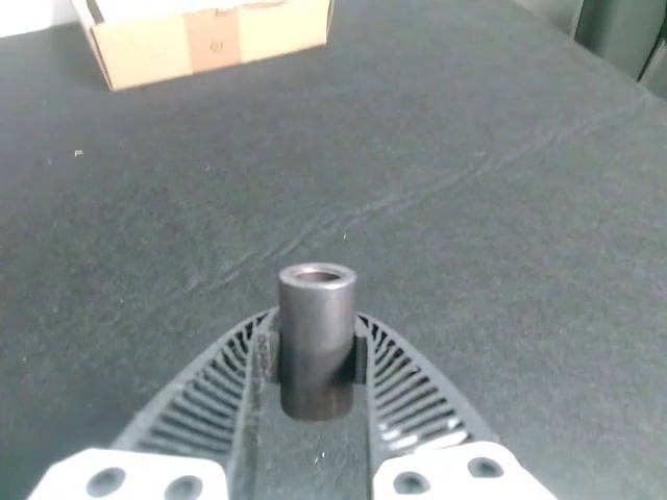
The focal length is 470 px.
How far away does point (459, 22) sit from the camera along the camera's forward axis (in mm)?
469

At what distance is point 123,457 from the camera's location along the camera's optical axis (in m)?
0.076

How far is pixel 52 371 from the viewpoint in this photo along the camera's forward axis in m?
0.230

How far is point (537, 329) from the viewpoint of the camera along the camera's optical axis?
26.6 cm

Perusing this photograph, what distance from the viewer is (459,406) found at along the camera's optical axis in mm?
93

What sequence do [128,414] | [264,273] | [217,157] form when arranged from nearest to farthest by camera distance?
[128,414]
[264,273]
[217,157]

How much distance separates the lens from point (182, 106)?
35.7 cm

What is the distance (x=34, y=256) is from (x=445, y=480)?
0.275 m

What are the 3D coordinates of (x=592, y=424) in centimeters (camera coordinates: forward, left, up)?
(23.6, -12.4, -8.7)

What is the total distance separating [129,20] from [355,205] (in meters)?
0.206

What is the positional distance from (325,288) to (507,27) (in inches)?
18.02

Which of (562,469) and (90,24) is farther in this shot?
(90,24)

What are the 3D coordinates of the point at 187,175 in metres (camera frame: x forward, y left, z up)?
(0.315, 0.106, 0.050)

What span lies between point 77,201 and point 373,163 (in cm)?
19.5

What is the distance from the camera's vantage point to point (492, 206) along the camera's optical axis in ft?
1.054

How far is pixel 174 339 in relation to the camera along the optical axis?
24.5cm

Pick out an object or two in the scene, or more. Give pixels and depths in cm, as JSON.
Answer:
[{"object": "dark sleeve", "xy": [316, 313], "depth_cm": 11.5}]

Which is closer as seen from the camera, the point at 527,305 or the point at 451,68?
the point at 527,305
